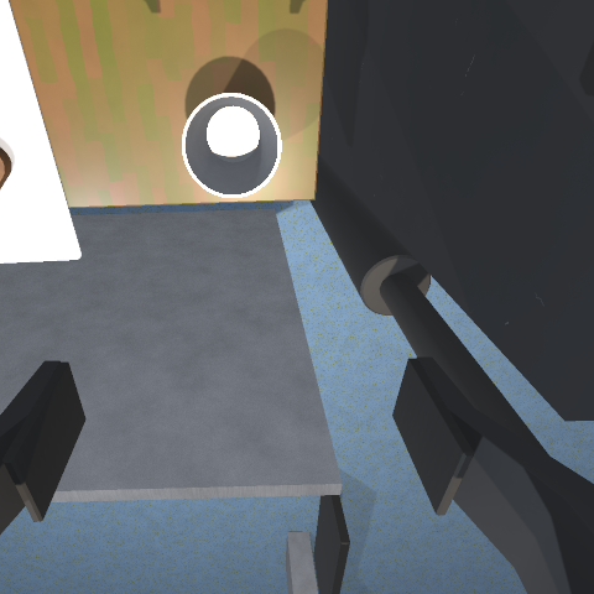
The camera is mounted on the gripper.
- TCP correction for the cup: 6 mm to the left; 2 mm up
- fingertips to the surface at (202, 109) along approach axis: 299 mm
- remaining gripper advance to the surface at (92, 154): 376 mm
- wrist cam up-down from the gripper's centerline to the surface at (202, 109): 44 mm up
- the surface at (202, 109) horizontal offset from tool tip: 31 mm to the left
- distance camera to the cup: 424 mm
